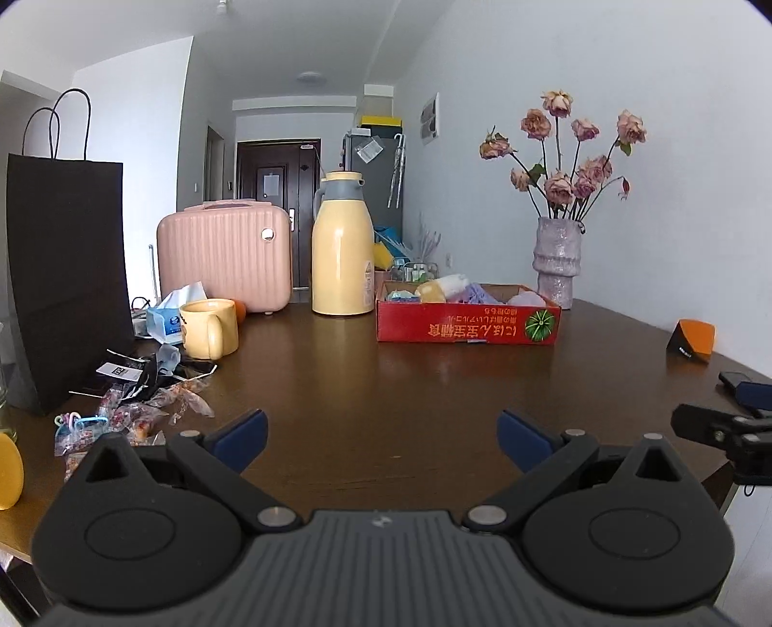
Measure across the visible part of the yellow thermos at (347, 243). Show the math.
True size ≈ 13.5 cm
Edges: (311, 243), (374, 243)
Size in pixels = 374 - 311 = 63 px
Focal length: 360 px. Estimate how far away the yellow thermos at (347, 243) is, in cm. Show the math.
Depth = focal length * true size / size in pixels = 360 * 13.5 / 63 = 77.1 cm
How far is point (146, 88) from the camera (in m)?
2.067
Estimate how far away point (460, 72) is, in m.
1.795
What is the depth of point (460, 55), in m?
1.753
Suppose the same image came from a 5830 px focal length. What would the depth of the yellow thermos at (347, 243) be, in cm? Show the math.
Depth = focal length * true size / size in pixels = 5830 * 13.5 / 63 = 1249.3 cm
